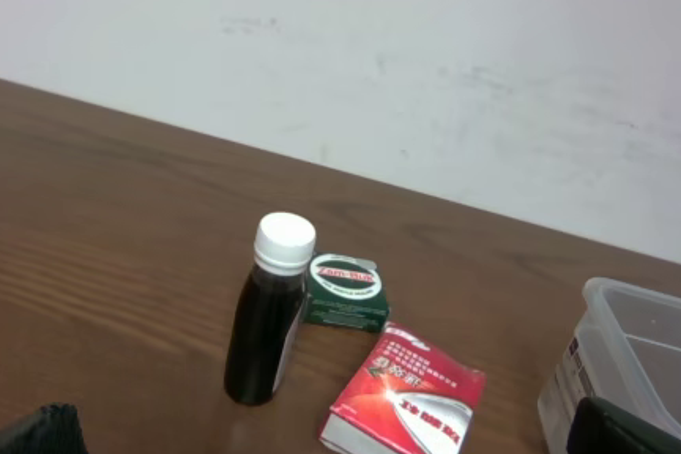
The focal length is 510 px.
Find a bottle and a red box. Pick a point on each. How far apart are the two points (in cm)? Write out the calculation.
Bottle: at (267, 317), depth ≈ 26.6 cm
Red box: at (396, 426), depth ≈ 26.8 cm
Offset across the image ≈ 8.9 cm
Depth offset = 26.8 − 26.6 = 0.2 cm
Total distance = √(offset across the image² + depth offset²) = √(8.9² + 0.2²) = 8.9 cm
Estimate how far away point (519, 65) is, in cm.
53.3
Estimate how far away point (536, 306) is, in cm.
46.7
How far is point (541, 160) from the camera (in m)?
0.58
